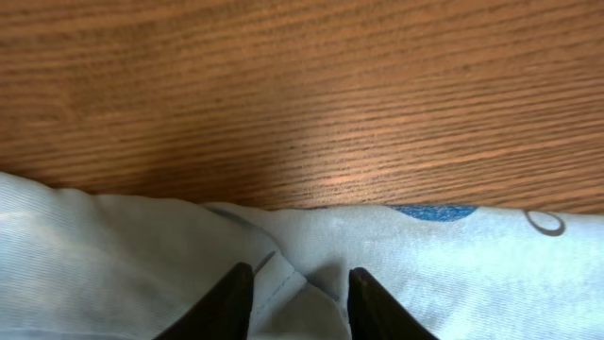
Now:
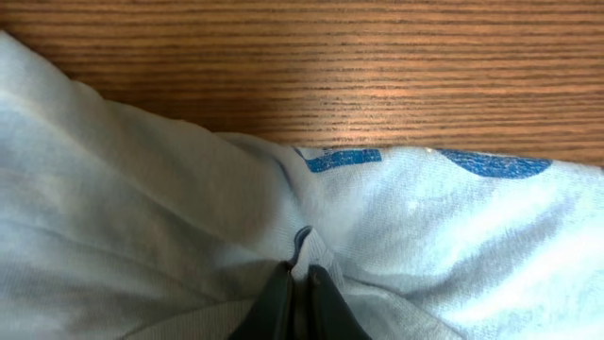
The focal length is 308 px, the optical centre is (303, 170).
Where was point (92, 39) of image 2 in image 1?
[89, 172]
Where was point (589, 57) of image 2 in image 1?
[492, 128]
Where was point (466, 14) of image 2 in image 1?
[386, 110]
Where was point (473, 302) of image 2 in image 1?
out of view
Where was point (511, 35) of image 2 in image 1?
[426, 120]
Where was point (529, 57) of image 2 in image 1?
[445, 134]
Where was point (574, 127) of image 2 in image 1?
[496, 185]
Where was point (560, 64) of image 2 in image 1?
[470, 137]
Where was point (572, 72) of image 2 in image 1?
[482, 141]
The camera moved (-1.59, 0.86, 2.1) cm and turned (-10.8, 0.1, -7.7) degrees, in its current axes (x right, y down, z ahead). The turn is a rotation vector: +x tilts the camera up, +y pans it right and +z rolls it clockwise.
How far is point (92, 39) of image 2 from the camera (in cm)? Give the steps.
Same point in image 1: (89, 172)
Lens distortion: small
With the camera's turn undone = (89, 172) rotated by (10.8, -0.1, 7.7) degrees = (88, 84)
Shift in y = 84 - 39 = 45 px
Pixels from centre = 84 - 170 = -86 px
Depth = (focal length × move down - pixels from centre × move ahead) / shift = (308 × 0.86 - (-86) × 2.1) / 45 = (264.88 - (-180.6)) / 45 = 445.48 / 45 = 9.9 cm
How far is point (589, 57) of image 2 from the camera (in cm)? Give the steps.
Same point in image 1: (492, 128)
Lens distortion: small
With the camera's turn undone = (492, 128) rotated by (10.8, -0.1, 7.7) degrees = (506, 94)
Shift in x = 506 - 589 = -83 px
Pixels from centre = 506 - 303 = 203 px
Depth = (focal length × move right - pixels from centre × move ahead) / shift = (308 × (-1.59) - 203 × 2.1) / (-83) = (-489.72 - 426.3) / (-83) = -916.02 / (-83) = 11.0 cm
